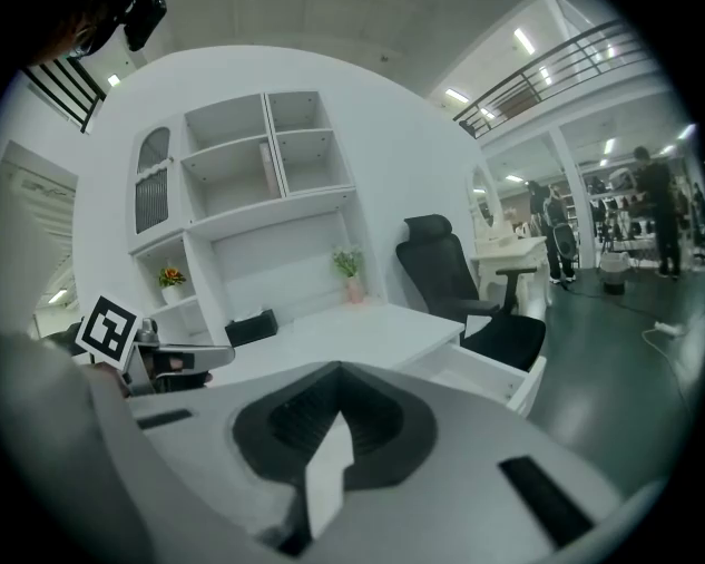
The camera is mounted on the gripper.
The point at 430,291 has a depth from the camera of 89 cm.
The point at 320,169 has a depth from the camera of 81 cm.
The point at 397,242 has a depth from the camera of 97 cm.
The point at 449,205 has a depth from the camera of 116 cm.
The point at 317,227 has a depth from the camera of 84 cm.
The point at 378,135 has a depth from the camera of 91 cm.
